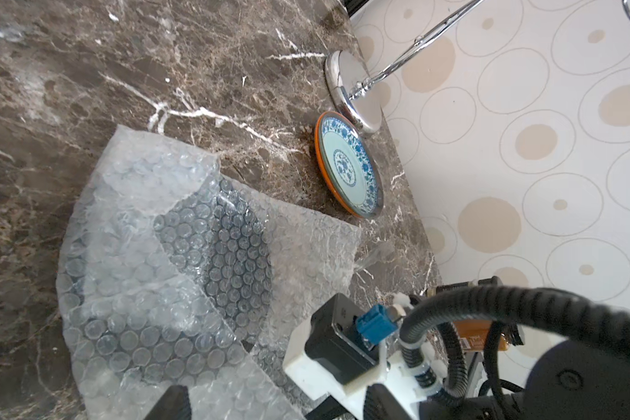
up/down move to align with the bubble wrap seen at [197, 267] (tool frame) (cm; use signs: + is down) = 4
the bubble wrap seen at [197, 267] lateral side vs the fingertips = left
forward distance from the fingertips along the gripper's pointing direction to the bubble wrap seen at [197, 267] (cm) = 13
